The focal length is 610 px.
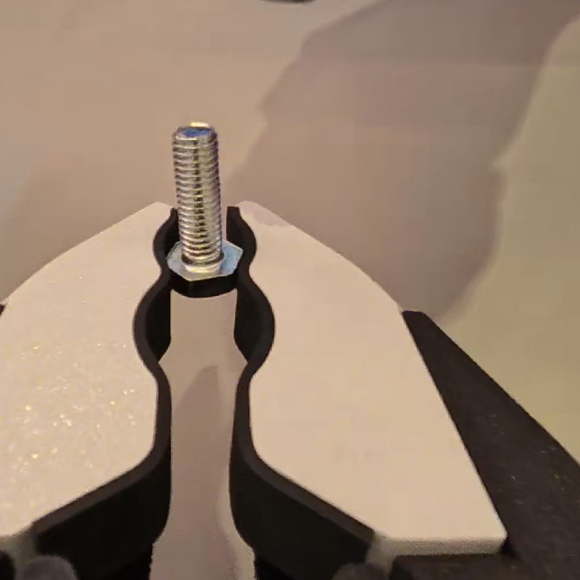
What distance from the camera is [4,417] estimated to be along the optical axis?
7.3cm

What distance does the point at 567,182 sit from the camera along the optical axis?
0.739 ft

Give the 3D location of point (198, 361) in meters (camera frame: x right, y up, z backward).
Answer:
(-0.036, -0.025, -0.224)

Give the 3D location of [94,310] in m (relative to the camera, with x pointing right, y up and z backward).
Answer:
(-0.031, -0.003, -0.091)

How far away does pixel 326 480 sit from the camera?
0.072 metres

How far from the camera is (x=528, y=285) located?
0.214 meters

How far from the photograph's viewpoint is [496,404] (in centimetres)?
8.6

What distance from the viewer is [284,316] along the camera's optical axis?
9.6cm

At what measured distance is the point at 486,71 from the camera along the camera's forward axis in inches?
9.81

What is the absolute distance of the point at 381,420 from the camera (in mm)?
81

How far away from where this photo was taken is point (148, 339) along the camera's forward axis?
95mm
